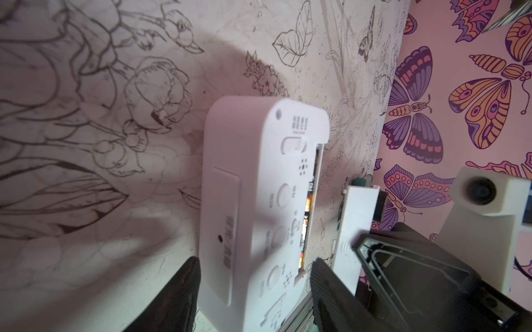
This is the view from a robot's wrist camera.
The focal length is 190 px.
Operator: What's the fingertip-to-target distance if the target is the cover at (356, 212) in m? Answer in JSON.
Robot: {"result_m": 0.097}
